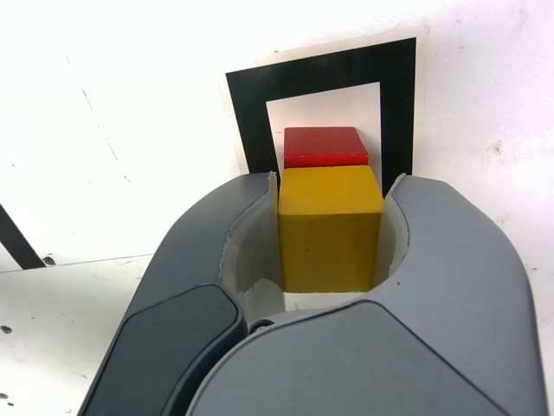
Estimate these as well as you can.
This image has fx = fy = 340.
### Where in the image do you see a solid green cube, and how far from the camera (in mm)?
This photo doesn't show any solid green cube.

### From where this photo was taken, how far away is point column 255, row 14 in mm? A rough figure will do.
162mm from the camera.

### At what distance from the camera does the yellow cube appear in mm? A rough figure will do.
Roughly 116mm.

